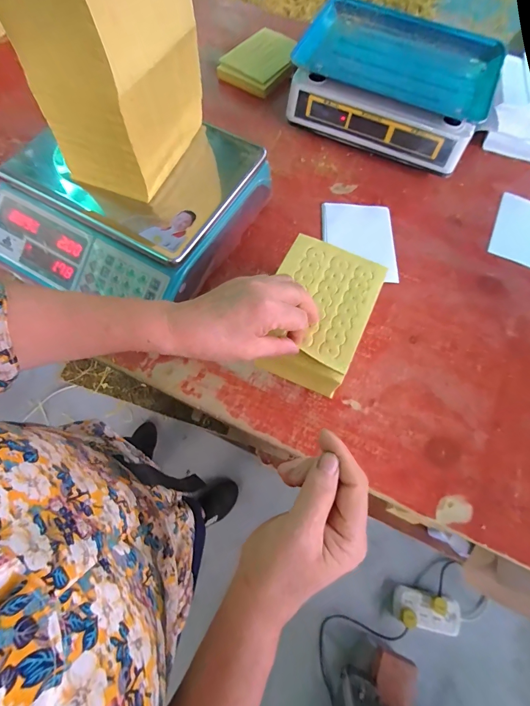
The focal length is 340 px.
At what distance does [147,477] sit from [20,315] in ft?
0.769

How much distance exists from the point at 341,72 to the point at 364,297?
0.452 meters

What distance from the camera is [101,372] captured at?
101.6 centimetres

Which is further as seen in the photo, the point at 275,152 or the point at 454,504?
the point at 275,152

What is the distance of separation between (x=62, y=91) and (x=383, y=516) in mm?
1024

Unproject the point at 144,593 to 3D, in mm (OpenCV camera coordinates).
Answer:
(-88, 176, 255)

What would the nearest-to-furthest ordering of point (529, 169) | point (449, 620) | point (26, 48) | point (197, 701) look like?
point (197, 701) < point (26, 48) < point (529, 169) < point (449, 620)

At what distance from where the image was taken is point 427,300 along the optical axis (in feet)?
1.643

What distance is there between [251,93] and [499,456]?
76.9 cm

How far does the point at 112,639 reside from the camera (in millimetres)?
198

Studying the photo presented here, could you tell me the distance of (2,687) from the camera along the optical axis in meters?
0.142

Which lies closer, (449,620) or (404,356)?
(404,356)

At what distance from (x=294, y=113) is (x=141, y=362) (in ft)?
1.709

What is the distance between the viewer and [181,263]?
16.28 inches

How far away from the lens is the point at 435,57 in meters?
0.572

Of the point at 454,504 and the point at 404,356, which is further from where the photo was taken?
the point at 404,356

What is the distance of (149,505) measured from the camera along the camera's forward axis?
32.7 cm

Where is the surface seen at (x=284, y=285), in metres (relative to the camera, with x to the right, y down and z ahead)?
(0.019, -0.066, 0.320)

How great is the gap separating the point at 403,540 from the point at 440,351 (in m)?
0.979

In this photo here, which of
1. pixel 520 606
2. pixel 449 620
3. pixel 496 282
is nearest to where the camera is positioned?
pixel 496 282

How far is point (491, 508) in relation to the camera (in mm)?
394

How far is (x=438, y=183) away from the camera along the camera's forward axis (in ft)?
1.924

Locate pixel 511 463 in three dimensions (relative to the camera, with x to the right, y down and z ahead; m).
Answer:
(0.304, 0.136, 0.410)
